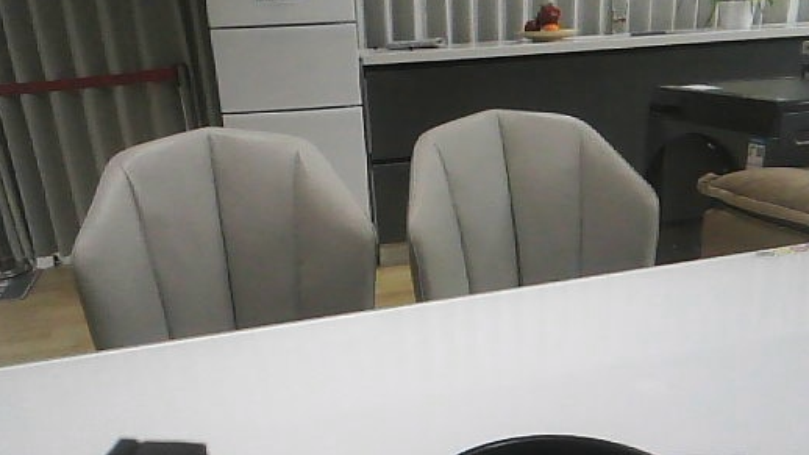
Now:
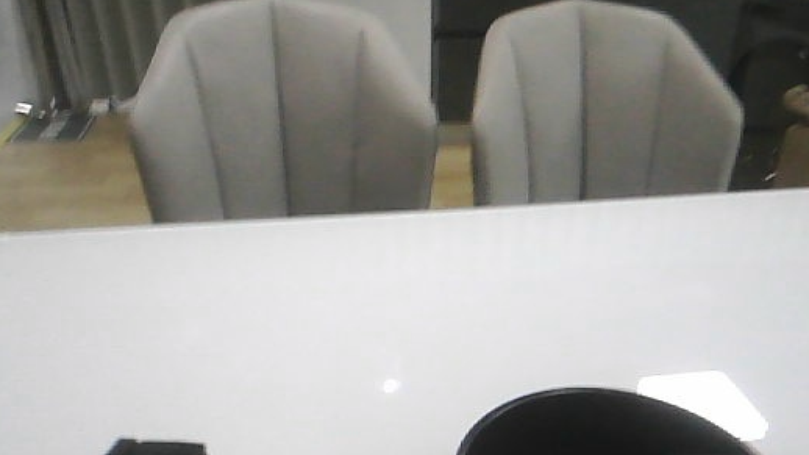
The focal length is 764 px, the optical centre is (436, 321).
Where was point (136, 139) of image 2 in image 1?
[79, 276]
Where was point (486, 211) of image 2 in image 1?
[429, 304]
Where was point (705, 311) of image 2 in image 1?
[643, 372]
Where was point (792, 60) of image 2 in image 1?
[701, 152]
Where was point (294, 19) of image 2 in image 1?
[231, 148]
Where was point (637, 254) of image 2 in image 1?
[574, 327]
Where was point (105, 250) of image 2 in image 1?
[48, 378]
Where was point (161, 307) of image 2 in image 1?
[107, 425]
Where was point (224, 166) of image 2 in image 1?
[169, 295]
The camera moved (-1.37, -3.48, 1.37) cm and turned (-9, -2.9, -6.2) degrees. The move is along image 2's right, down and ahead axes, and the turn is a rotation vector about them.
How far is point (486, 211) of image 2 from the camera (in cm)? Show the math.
In image 1: (429, 304)
Lens distortion: small
Without the rotation = (429, 304) rotated by (9, 2.9, 6.2) degrees = (476, 184)
Shift in y = 184 - 211 = -27 px
Pixels from centre = 184 - 321 = -137 px
Depth = (focal length * move down - pixels from centre * move ahead) / shift = (764 * (-3.48) - (-137) * 1.37) / (-27) = (-2658.72 - (-187.69)) / (-27) = -2471.03 / (-27) = 91.5 cm
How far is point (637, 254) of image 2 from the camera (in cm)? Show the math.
In image 1: (574, 327)
Lens distortion: small
Without the rotation = (574, 327) rotated by (9, 2.9, 6.2) degrees = (621, 223)
Shift in y = 223 - 254 = -31 px
Pixels from centre = 223 - 321 = -98 px
Depth = (focal length * move down - pixels from centre * move ahead) / shift = (764 * (-3.48) - (-98) * 1.37) / (-31) = (-2658.72 - (-134.26)) / (-31) = -2524.46 / (-31) = 81.4 cm
